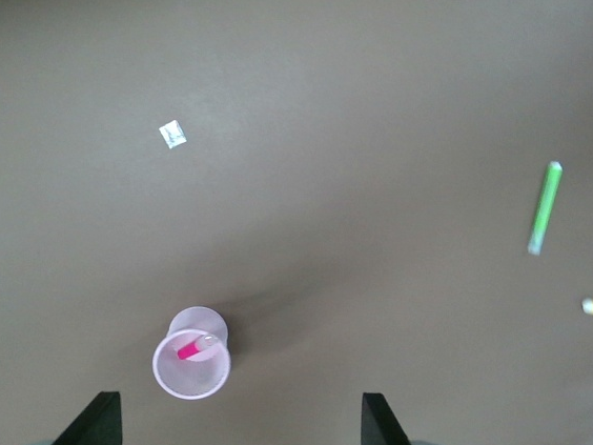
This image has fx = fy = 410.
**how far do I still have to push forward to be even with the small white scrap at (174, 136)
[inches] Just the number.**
15.0

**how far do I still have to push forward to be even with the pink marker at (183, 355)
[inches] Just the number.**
15.2

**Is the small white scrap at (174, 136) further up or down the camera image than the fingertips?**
Up

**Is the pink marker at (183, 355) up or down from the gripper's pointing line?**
down

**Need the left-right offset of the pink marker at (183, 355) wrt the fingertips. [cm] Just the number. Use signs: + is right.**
-10.9

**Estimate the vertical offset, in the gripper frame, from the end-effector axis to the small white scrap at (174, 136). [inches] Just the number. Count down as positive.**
-6.8

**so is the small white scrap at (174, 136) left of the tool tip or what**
Yes

